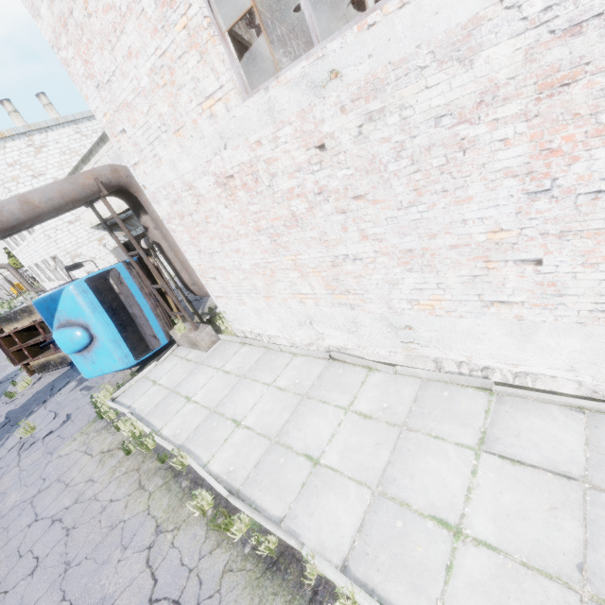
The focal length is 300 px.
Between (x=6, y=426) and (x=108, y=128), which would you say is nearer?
(x=108, y=128)

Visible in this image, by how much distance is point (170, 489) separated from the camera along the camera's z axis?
17.5 feet

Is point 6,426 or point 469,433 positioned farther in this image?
point 6,426

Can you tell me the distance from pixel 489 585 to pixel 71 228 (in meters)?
27.2

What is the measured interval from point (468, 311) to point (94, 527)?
23.5ft

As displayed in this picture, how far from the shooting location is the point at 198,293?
9.94 metres

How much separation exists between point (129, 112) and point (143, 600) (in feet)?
25.2

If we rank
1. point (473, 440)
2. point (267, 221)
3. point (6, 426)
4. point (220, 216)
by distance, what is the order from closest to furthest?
point (473, 440) → point (267, 221) → point (220, 216) → point (6, 426)

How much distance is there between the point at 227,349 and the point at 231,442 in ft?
11.0

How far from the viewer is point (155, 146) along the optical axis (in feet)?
18.9

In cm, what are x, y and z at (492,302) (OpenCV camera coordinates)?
(242, -1, 386)

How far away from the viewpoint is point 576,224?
2904mm

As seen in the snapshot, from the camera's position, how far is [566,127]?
100 inches

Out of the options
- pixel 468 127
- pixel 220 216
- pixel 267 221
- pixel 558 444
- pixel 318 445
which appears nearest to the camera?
pixel 468 127

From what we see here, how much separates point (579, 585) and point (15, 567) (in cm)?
817

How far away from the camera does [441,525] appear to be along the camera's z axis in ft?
11.2

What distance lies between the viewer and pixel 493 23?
95.3 inches

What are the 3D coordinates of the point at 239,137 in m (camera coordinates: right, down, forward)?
(-0.94, -2.47, 4.52)

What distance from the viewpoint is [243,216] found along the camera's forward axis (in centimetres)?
557

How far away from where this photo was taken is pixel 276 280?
6188 millimetres

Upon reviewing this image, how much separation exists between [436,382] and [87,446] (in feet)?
26.8

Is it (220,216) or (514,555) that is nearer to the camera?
(514,555)

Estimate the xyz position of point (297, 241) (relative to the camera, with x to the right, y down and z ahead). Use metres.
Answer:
(-0.09, -1.04, 5.17)
